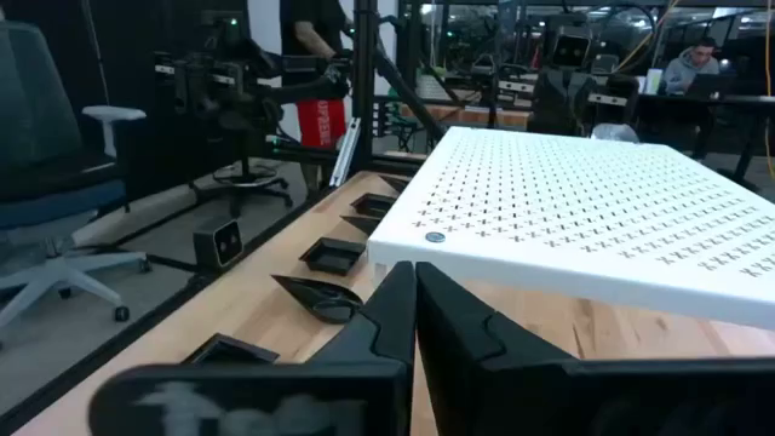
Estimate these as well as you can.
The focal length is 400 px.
Am I right that the black square mini plate at pixel (332, 256) is wider than 3 centimetres? Return JSON.
Answer: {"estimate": true}
From this vantage point, how far off is the black square mini plate at pixel (332, 256) (centimeters)? Return JSON.
Answer: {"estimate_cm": 45.9}
